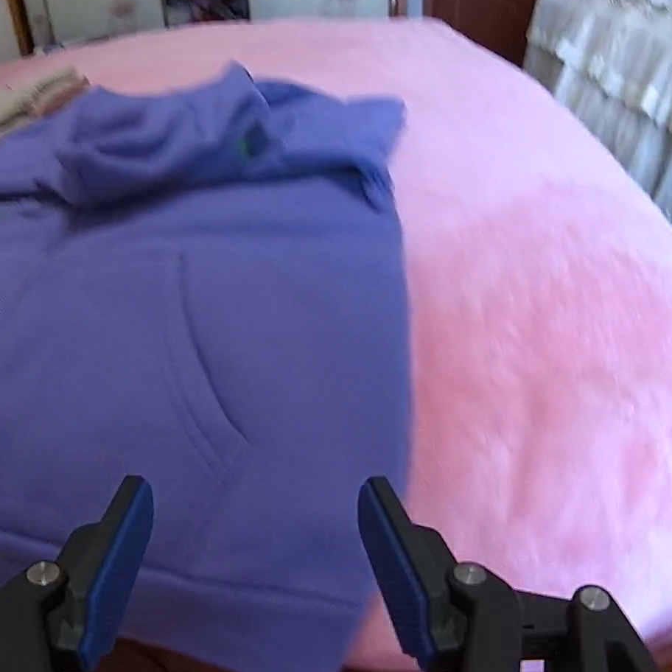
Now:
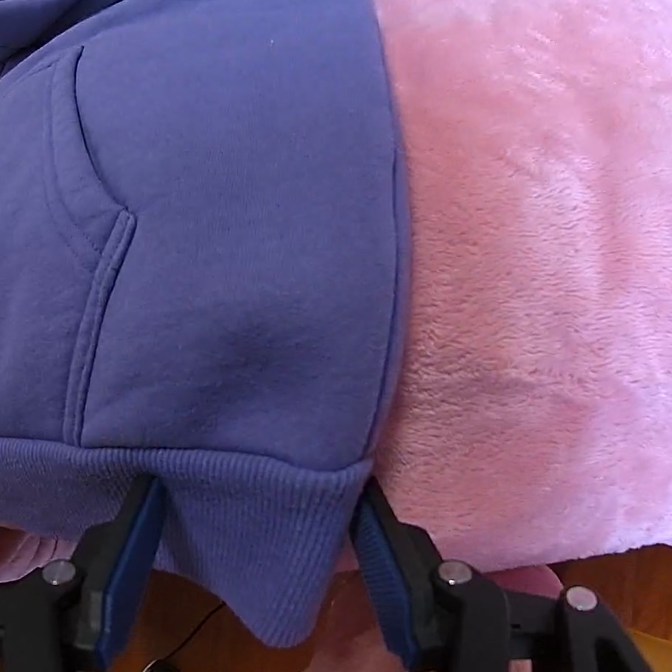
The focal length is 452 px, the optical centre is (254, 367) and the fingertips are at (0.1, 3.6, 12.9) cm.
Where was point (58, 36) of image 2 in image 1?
[152, 215]
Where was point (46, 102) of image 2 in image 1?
[158, 302]
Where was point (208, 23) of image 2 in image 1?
[290, 272]
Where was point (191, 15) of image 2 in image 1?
[276, 254]
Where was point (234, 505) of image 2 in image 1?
[296, 618]
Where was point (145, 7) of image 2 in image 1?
[235, 223]
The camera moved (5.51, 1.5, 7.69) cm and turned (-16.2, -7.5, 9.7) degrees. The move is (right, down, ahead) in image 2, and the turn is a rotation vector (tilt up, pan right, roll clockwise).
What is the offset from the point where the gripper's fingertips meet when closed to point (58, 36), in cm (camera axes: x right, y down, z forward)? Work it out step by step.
Same point in image 1: (152, 215)
Lens distortion: too large to triangulate
Depth by eye ≈ 19.4 cm
Right of the camera ≈ -11.6 cm
Down from the camera ≈ -19.5 cm
Offset = (right, down, depth) - fingertips = (-11.6, -19.5, 19.4) - (0.1, 3.6, 12.9) = (-11.7, -23.1, 6.5) cm
Between the fingers? no
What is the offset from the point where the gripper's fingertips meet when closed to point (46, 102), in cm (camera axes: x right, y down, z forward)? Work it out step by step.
Same point in image 1: (158, 302)
Lens distortion: too large to triangulate
Depth by eye ≈ 15.6 cm
Right of the camera ≈ -9.1 cm
Down from the camera ≈ -11.5 cm
Offset = (right, down, depth) - fingertips = (-9.1, -11.5, 15.6) - (0.1, 3.6, 12.9) = (-9.2, -15.1, 2.7) cm
Between the fingers? no
